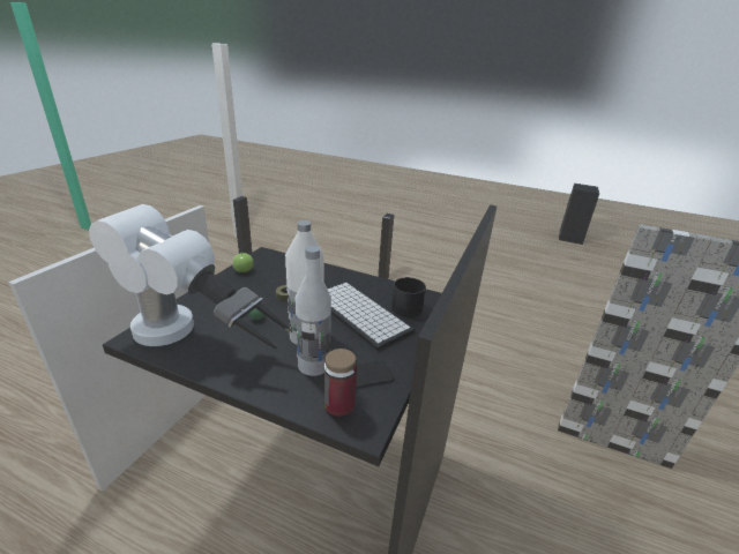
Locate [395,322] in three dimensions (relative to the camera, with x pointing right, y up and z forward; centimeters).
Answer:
(7.0, -12.3, 110.8)

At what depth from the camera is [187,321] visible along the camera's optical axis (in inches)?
40.63

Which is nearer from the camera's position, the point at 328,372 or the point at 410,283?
the point at 328,372

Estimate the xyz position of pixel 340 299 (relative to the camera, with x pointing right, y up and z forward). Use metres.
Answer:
(-0.085, -0.065, 1.190)

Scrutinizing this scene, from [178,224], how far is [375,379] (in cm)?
95.9

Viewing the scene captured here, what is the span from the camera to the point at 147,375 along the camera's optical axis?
1485 millimetres

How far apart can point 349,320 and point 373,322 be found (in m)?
0.065

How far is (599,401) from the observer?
1615mm

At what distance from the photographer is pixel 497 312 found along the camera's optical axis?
2538mm

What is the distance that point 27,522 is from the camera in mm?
1322

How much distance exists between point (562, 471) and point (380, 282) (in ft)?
3.458

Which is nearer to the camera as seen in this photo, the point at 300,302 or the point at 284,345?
the point at 300,302

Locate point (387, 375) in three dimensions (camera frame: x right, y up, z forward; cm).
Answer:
(4.1, -22.5, 93.8)

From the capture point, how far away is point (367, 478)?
1.519 metres

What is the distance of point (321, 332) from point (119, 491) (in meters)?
1.122

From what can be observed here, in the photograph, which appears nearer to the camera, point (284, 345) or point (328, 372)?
point (328, 372)

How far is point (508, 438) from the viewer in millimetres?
1713

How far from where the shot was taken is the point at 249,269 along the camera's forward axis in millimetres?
1317

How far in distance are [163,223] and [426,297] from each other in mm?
742

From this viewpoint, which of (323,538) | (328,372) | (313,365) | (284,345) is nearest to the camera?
(328,372)

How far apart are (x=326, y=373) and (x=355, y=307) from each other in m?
0.378

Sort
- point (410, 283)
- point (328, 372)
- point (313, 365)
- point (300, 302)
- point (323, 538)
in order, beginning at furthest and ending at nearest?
point (323, 538), point (410, 283), point (313, 365), point (300, 302), point (328, 372)

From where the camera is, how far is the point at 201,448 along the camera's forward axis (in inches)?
62.66
